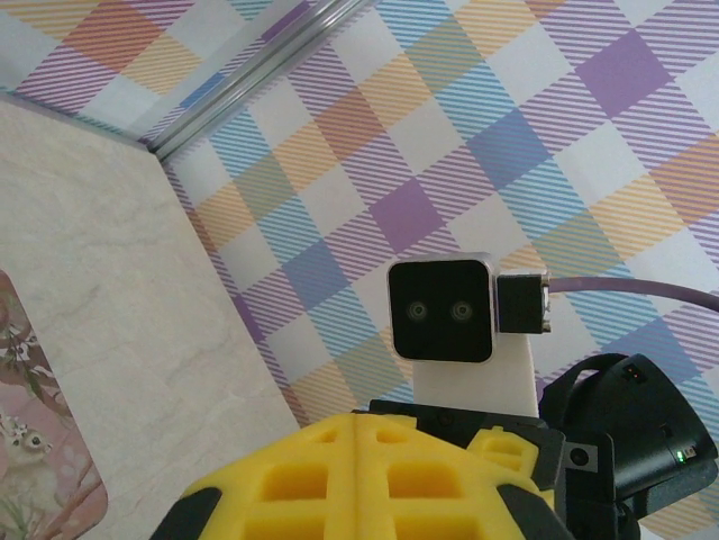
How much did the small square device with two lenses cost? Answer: I can't tell its price from the photo.
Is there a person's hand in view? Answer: No, none is visible.
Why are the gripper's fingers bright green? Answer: They're actually yellow, with black parts.
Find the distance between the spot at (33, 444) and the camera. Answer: The spot at (33, 444) sits about 24.4cm away.
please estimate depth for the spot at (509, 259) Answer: Somewhere near 64.5cm.
